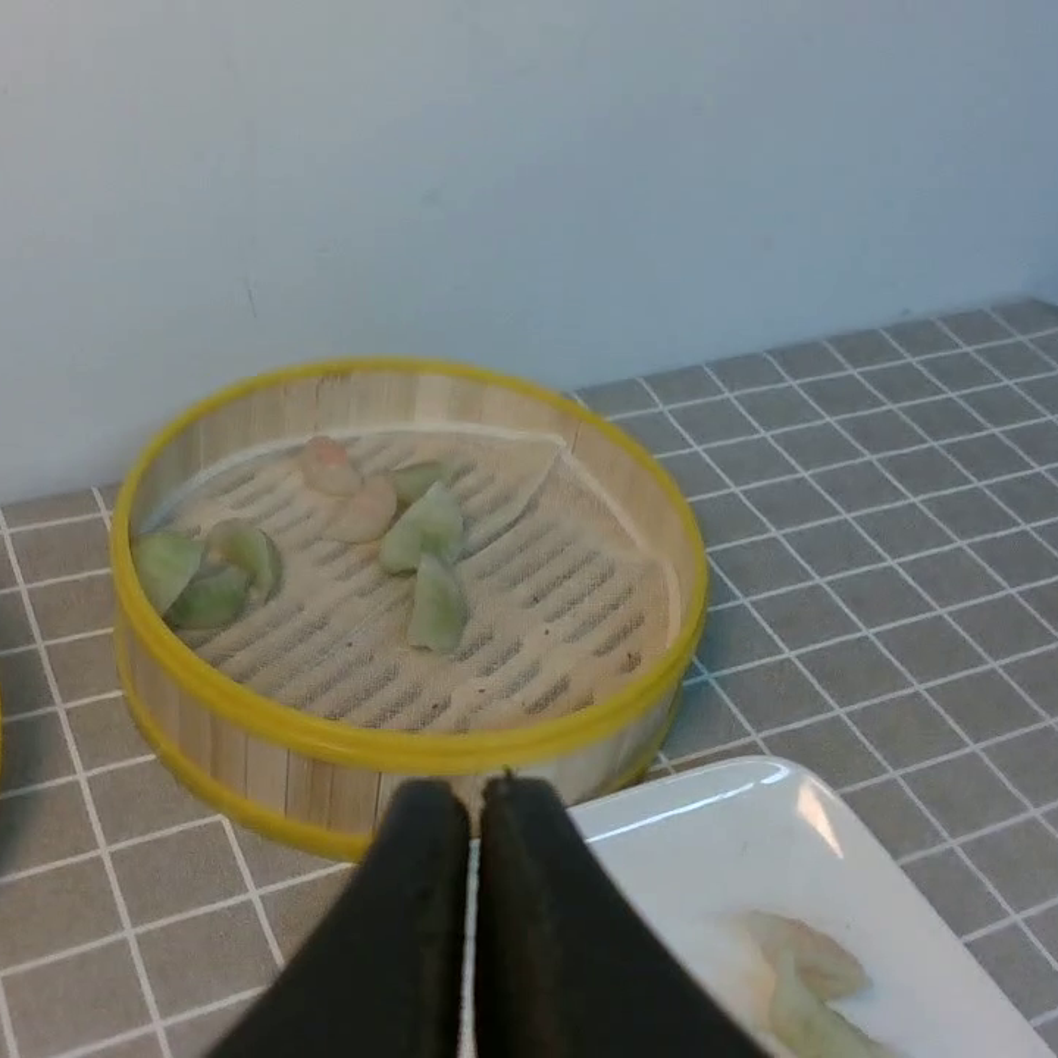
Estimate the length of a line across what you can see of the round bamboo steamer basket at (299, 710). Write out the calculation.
Actual size ≈ 26.3 cm
Edges: (119, 665), (693, 518)
Size in pixels = √((693 − 119)² + (665 − 518)²) = 593 px
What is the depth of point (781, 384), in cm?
88.1
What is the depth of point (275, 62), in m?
0.59
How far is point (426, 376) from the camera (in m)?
0.67
